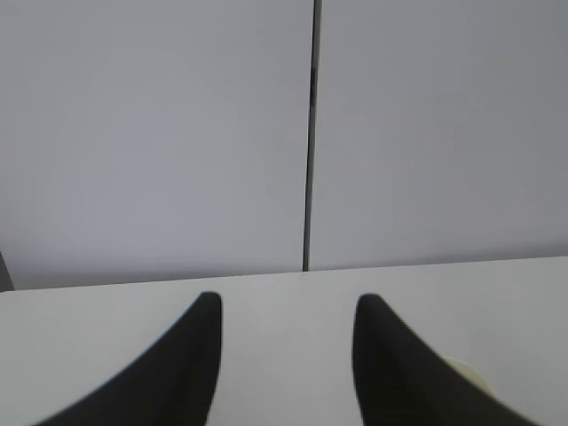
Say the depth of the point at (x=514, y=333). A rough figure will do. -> 50 cm
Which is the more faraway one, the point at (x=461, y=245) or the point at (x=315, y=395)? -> the point at (x=461, y=245)
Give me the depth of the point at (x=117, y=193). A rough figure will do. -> 55 cm
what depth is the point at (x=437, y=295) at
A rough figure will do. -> 55 cm
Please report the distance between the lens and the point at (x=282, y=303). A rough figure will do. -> 54 cm
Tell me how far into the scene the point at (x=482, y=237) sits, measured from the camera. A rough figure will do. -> 62 cm
